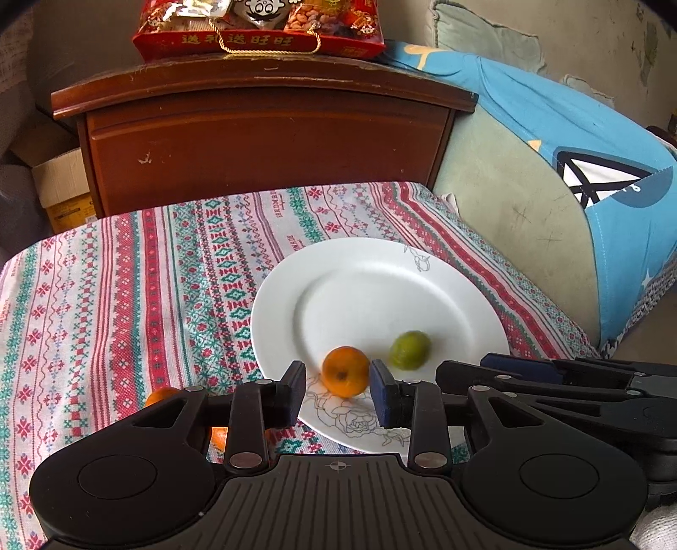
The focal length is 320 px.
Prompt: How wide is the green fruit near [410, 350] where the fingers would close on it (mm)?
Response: Around 28 millimetres across.

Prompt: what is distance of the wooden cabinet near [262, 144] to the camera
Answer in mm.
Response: Maybe 303 millimetres.

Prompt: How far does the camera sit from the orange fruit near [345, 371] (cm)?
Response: I'd estimate 18.4 centimetres.

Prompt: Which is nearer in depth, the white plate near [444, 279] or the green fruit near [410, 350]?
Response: The closer one is the green fruit.

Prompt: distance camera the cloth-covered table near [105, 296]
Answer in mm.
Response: 218 millimetres from the camera.

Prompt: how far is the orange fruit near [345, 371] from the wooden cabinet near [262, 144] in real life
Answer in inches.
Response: I'd say 9.9 inches.

